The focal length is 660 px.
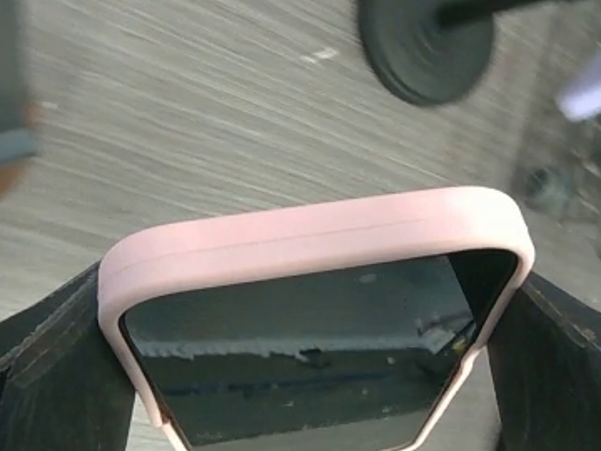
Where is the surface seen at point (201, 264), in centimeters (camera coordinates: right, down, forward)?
(-1.5, 0.6, 10.2)

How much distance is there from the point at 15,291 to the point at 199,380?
0.22 meters

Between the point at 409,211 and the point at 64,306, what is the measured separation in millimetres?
57

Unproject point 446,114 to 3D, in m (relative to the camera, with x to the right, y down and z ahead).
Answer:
(0.100, -0.076, 0.442)

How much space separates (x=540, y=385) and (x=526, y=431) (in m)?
0.01

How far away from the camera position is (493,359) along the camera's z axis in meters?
0.14

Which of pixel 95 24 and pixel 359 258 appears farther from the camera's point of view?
pixel 95 24

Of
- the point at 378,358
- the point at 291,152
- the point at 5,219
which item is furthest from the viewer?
the point at 291,152

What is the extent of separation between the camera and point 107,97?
0.33m

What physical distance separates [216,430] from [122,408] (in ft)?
0.13

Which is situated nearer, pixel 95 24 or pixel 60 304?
pixel 60 304

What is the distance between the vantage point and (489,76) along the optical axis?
46.1 cm

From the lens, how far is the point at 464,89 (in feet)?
1.43

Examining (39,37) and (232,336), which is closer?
(232,336)

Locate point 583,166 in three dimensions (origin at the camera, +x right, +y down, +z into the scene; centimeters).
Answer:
(19.5, -4.1, 44.1)

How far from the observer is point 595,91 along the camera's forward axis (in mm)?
295

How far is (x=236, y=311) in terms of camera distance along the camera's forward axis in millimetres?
111

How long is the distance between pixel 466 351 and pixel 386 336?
0.02 metres

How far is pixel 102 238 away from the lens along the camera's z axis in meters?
0.34

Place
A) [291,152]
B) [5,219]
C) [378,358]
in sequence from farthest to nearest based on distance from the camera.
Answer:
[291,152] → [5,219] → [378,358]

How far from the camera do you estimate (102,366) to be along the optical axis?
114mm

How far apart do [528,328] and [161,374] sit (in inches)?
2.73

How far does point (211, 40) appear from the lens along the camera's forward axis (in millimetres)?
358
